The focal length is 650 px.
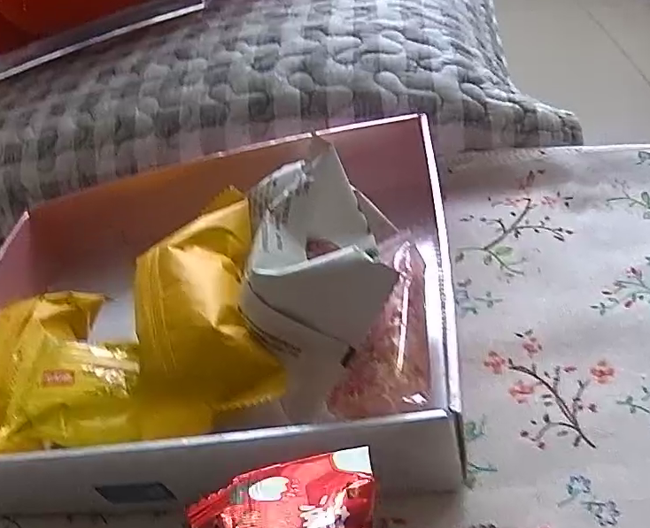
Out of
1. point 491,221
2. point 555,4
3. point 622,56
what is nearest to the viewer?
point 491,221

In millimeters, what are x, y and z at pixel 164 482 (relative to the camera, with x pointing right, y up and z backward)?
(-60, -79, -229)

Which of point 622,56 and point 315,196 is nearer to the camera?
point 315,196

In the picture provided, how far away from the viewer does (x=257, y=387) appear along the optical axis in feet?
0.72

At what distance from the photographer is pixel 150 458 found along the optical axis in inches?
8.59

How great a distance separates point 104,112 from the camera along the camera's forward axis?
41.6 cm

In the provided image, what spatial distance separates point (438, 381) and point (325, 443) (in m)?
0.04

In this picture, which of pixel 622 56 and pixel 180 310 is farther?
pixel 622 56

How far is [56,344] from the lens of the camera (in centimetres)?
28.1

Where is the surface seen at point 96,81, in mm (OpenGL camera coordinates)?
(-161, 138, -448)

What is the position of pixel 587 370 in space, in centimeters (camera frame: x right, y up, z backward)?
(10.8, -4.0, -25.4)

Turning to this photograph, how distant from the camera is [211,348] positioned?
22.7 cm

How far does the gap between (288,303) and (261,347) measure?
0.02m

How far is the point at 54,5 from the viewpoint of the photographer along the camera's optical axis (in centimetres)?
45.7

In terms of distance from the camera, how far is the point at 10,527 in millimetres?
262

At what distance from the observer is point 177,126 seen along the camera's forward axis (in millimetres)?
399

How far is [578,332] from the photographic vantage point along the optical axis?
268 millimetres

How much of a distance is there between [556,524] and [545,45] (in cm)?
126.8

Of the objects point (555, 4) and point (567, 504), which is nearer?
point (567, 504)

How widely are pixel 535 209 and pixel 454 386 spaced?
0.17 metres

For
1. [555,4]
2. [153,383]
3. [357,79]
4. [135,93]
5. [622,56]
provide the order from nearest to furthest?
[153,383]
[357,79]
[135,93]
[622,56]
[555,4]

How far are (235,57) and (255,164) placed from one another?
0.10m

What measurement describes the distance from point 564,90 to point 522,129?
0.85 meters
